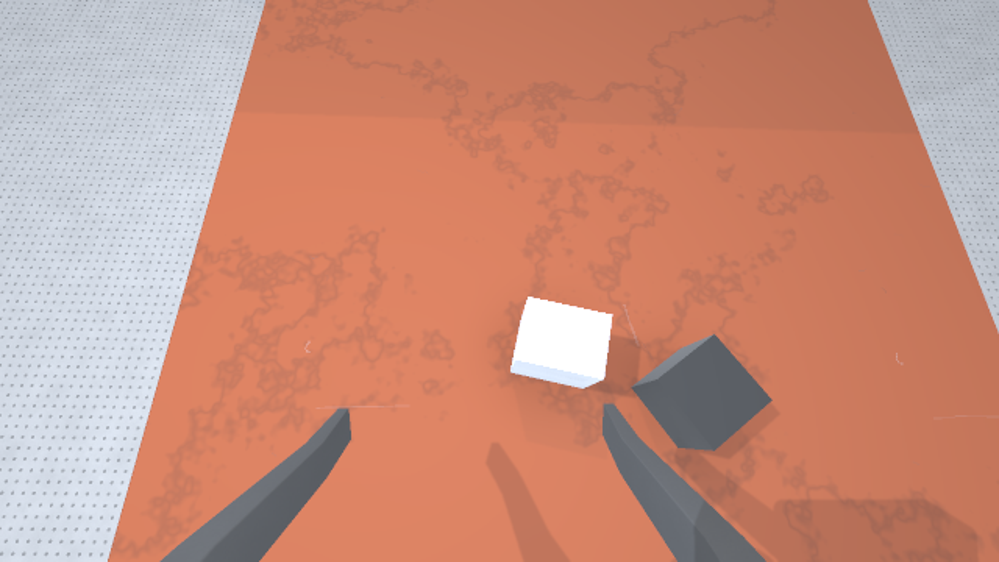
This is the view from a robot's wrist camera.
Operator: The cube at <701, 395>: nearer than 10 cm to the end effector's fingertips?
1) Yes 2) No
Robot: 2
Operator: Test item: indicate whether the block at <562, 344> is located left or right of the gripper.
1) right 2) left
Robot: 1
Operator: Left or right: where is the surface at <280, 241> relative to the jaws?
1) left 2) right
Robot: 1
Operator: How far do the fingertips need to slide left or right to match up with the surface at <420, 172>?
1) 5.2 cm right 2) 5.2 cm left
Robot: 2
